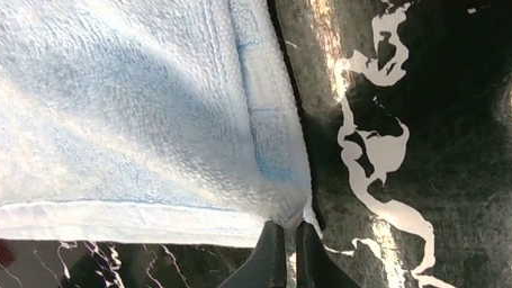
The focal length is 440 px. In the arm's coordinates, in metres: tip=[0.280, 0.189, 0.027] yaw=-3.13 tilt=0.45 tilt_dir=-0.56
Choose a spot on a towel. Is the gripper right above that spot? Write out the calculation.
Towel: at (114, 104)
Where the gripper would land: (307, 207)
Gap right in the picture ≈ -0.068 m
Gap up in the picture ≈ 0.034 m
Picture right, in the arm's axes = (cos(yaw), sin(yaw)) = (cos(-3.13), sin(-3.13)) = (-1.000, -0.012)
Picture up, in the arm's axes = (-sin(yaw), cos(yaw)) = (0.012, -1.000)
Move = gap right · picture right + gap up · picture up = -0.068 · (-1.000, -0.012) + 0.034 · (0.012, -1.000) = (0.068, -0.033) m
New position = tip + move = (0.280, 0.189) + (0.068, -0.033) = (0.348, 0.156) m
Length of the move = √(0.068² + (-0.033)²) = 0.076 m
Lined up (within 0.02 m)? 0.076 ≥ 0.02, so no
